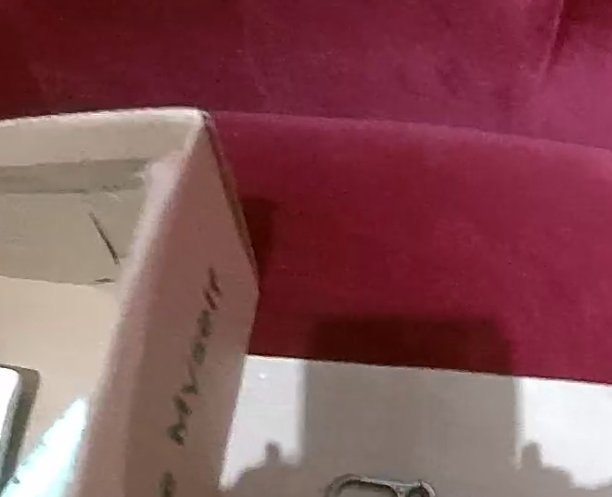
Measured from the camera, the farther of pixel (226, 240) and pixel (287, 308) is pixel (287, 308).
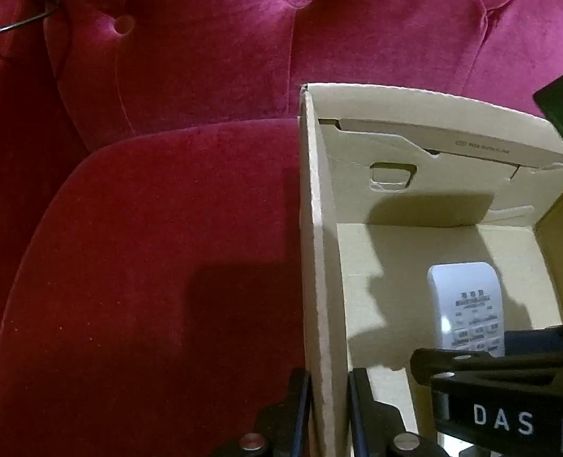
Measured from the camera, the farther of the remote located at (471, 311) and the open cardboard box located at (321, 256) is the remote.
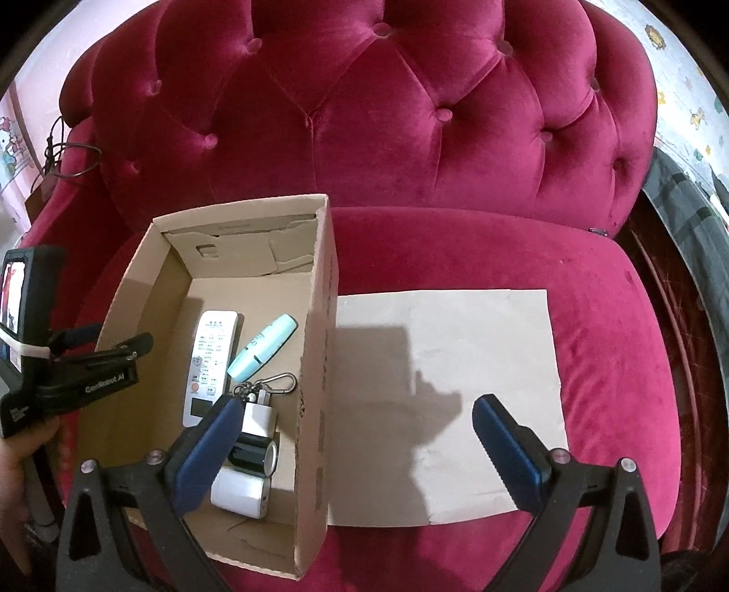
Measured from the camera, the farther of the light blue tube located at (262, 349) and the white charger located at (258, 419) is the light blue tube.
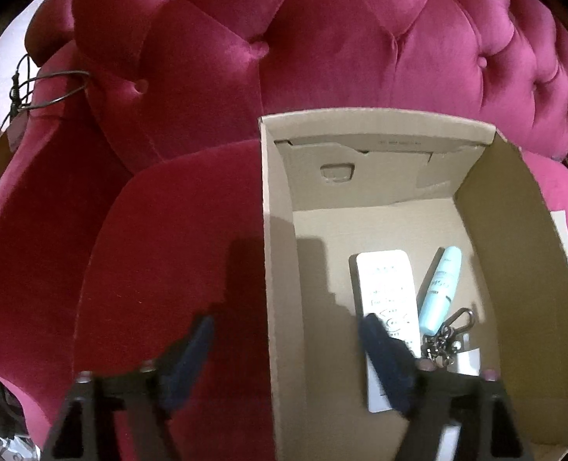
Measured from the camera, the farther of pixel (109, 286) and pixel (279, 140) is pixel (109, 286).
